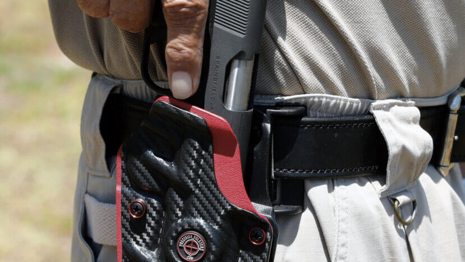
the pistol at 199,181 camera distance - 52.4cm
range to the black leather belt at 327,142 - 54.4cm
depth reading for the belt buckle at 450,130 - 60.2cm
